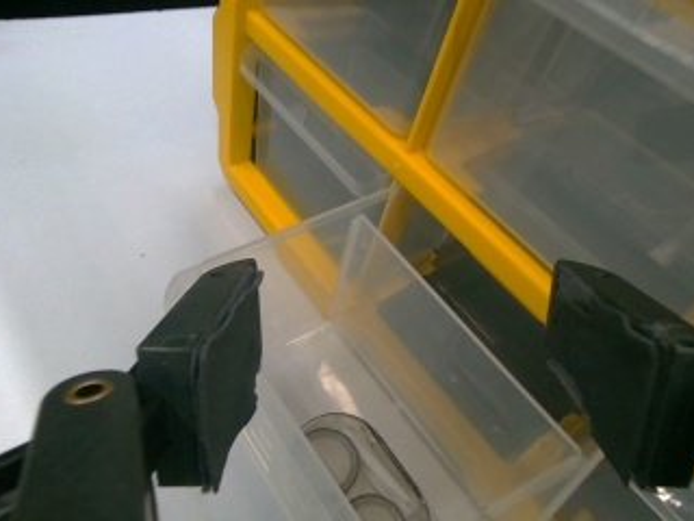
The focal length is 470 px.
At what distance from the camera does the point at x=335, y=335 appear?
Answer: approximately 0.26 m
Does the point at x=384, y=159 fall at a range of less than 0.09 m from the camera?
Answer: no
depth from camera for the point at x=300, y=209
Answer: approximately 0.27 m
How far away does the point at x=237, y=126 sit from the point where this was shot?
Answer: approximately 0.28 m
